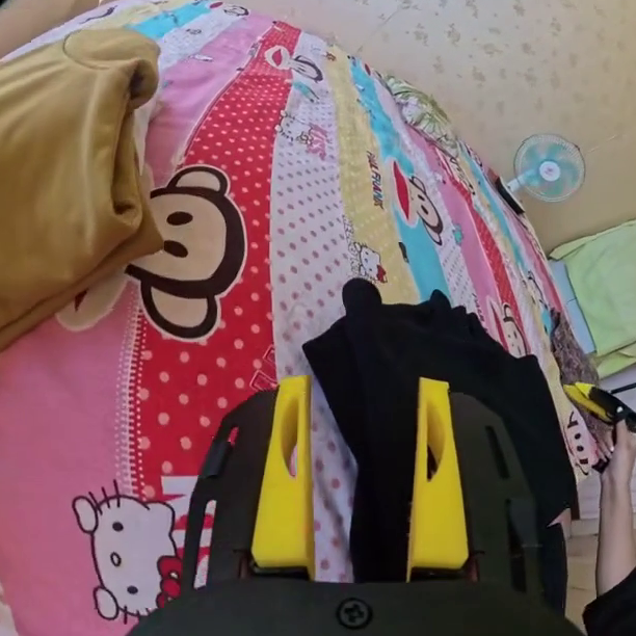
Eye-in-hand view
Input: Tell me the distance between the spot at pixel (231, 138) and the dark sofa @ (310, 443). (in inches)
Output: I can't spot any dark sofa.
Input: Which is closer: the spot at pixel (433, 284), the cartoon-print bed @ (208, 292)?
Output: The cartoon-print bed @ (208, 292).
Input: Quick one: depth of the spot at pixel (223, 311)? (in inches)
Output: Roughly 8.9 inches.
